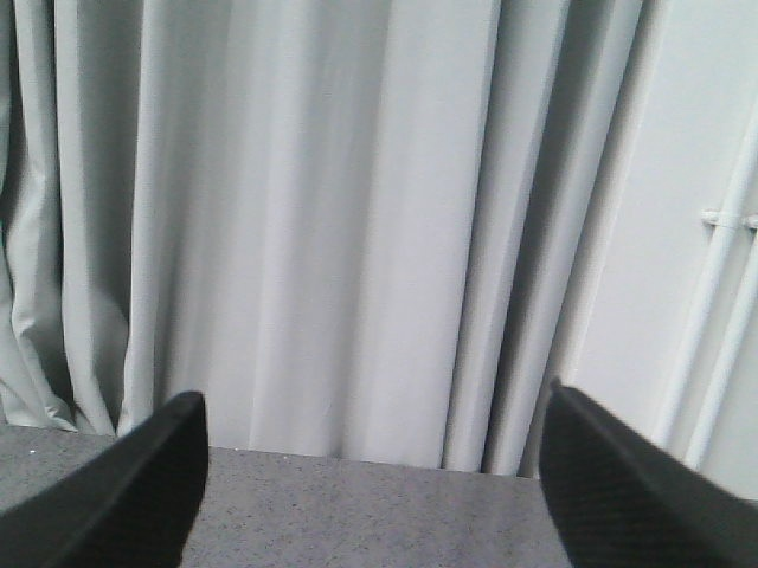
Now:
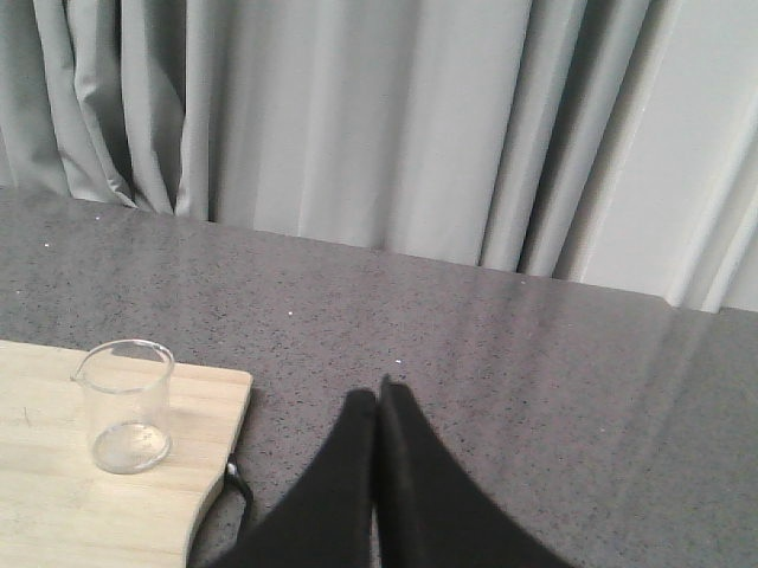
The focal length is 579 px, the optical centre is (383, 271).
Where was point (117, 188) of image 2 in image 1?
[55, 414]
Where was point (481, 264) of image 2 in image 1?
[444, 465]
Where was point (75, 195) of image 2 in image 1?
[10, 421]
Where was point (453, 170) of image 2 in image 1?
[407, 376]
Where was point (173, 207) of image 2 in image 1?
[115, 428]
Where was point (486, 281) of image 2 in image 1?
[449, 491]
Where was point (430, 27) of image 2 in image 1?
[375, 245]
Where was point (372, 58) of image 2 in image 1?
[319, 276]
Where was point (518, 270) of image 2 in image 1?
[482, 468]
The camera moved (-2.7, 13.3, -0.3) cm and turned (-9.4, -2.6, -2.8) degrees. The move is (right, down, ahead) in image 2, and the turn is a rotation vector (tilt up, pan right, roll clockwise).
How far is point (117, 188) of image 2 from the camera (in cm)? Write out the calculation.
In image 1: (55, 414)
Lens distortion: small
With the camera's turn undone = (55, 414) rotated by (9.4, 2.6, 2.8) degrees = (92, 299)
Shift in y = 299 - 188 = 111 px
Pixels from centre = 299 - 271 = 28 px
Depth = (focal length × move down - pixels from centre × move ahead) / shift = (579 × 13.3 - 28 × (-0.3)) / 111 = (7700.7 - (-8.4)) / 111 = 7709.1 / 111 = 69.5 cm
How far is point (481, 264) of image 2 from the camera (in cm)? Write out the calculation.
In image 1: (444, 465)
Lens distortion: small
With the camera's turn undone = (444, 465) rotated by (9.4, 2.6, 2.8) degrees = (461, 368)
Shift in y = 368 - 264 = 104 px
Pixels from centre = 368 - 271 = 97 px
Depth = (focal length × move down - pixels from centre × move ahead) / shift = (579 × 13.3 - 97 × (-0.3)) / 104 = (7700.7 - (-29.1)) / 104 = 7729.8 / 104 = 74.3 cm
